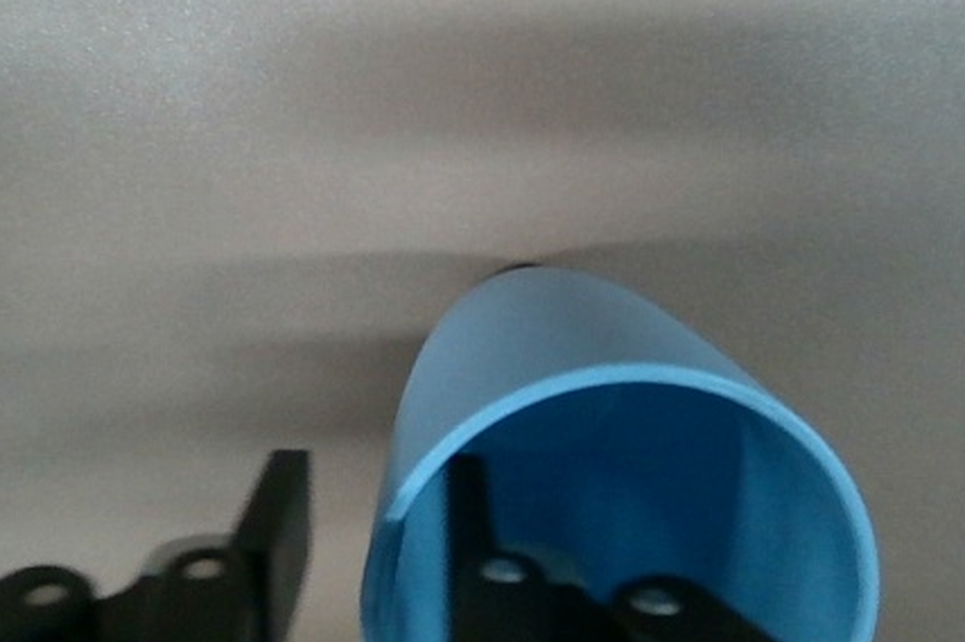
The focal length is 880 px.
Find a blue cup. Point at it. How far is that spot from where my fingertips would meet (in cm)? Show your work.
Where the fingertips would meet: at (374, 537), depth ≈ 16.4 cm
Blue cup: at (640, 457), depth ≈ 21.5 cm
Forward = object depth − fingertip depth = 21.5 − 16.4 = 5.1 cm
Right of the fingertips ≈ 6.2 cm
Down from the fingertips ≈ 0.0 cm
Distance = √(forward² + right² + down²) = √(5.1² + 6.2² + 0.0²) = 8.0 cm
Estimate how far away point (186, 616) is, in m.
0.11
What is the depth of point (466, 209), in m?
0.23
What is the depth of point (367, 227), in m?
0.23
